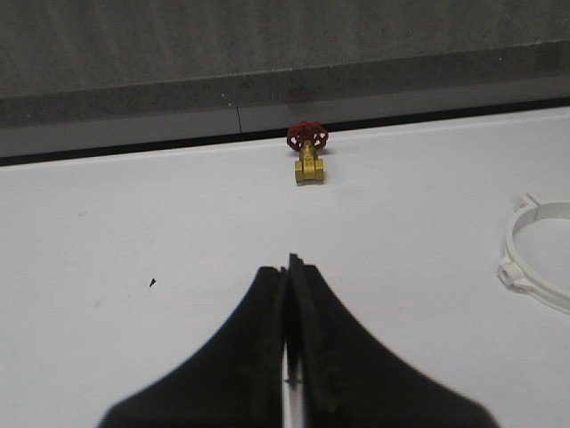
measured depth of the point at (159, 248): 45.4 centimetres
the point at (353, 267) to the point at (159, 248) dist: 19.9 centimetres
camera-to-point at (313, 240) distance: 44.3 centimetres
the point at (544, 263) z distance from camera: 39.6 centimetres
the point at (423, 119) depth from viewpoint: 59.3 centimetres
